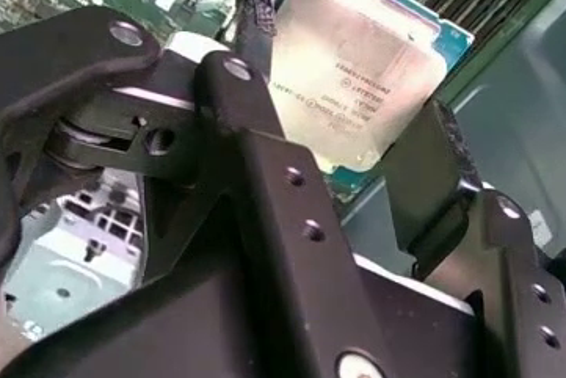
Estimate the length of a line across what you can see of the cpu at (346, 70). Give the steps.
Real span ≈ 4.2 cm
Opposite edges: (276, 29), (418, 112)
Span in pixels = √((418 - 276)² + (112 - 29)²) = 164 px
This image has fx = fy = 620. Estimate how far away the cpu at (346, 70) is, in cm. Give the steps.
Depth = focal length × real span / span in pixels = 620 × 4.2 / 164 = 15.9 cm
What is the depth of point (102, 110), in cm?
10.2
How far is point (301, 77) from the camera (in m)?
0.15
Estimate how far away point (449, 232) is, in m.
0.13
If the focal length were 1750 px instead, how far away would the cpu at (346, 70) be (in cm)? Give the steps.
Depth = focal length × real span / span in pixels = 1750 × 4.2 / 164 = 44.8 cm
